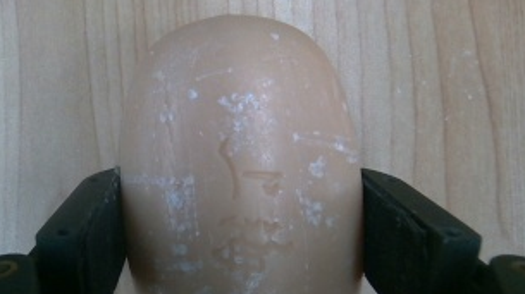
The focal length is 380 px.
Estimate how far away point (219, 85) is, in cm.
7.4
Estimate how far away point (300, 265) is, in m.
0.07
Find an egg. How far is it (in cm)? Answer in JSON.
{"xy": [238, 153], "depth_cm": 7.2}
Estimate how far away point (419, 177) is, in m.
0.11
